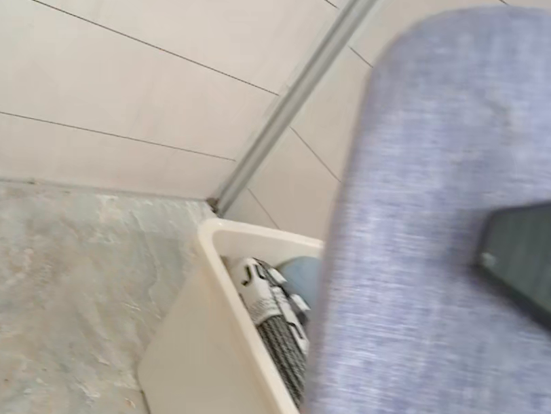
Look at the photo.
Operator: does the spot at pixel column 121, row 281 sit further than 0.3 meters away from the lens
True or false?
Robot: True.
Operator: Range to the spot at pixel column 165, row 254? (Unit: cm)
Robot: 61.3 centimeters.
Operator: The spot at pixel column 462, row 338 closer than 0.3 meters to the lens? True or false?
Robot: True.
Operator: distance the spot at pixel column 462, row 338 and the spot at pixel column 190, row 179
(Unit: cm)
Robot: 66.5 centimeters.
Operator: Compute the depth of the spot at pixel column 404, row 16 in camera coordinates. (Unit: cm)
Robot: 70.5 centimeters.
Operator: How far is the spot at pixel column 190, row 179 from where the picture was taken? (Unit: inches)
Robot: 30.4 inches.
